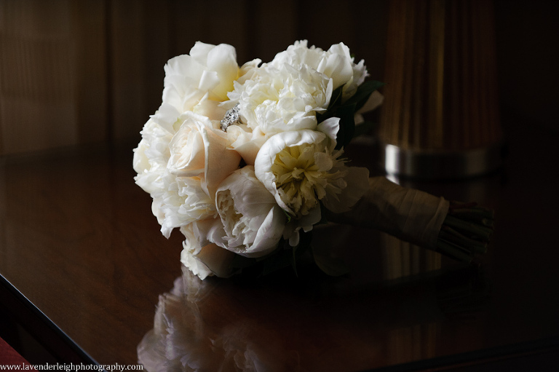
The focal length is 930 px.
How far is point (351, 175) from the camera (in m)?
0.733
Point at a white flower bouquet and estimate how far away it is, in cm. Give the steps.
Position in the image: (274, 160)
Endpoints: (145, 125), (489, 221)
Apparent size = sqrt((489 - 145)^2 + (221 - 125)^2) = 357 px
Real size: about 27.8 cm
Distance = focal length * real size / apparent size = 930 * 27.8 / 357 = 72.4 cm
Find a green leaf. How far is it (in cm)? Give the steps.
Position in the image: (346, 124)
Endpoints: (343, 146), (348, 105)
Apparent size = sqrt((348 - 343)^2 + (146 - 105)^2) = 41 px
Real size: about 3.4 cm
Distance = focal length * real size / apparent size = 930 * 3.4 / 41 = 77.1 cm
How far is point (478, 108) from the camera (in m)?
1.015
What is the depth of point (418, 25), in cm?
100.6
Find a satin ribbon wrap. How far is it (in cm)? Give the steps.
Position in the image: (398, 212)
Endpoints: (328, 215), (443, 220)
Apparent size = sqrt((443 - 328)^2 + (220 - 215)^2) = 115 px
Real size: about 10.0 cm
Distance = focal length * real size / apparent size = 930 * 10.0 / 115 = 80.9 cm
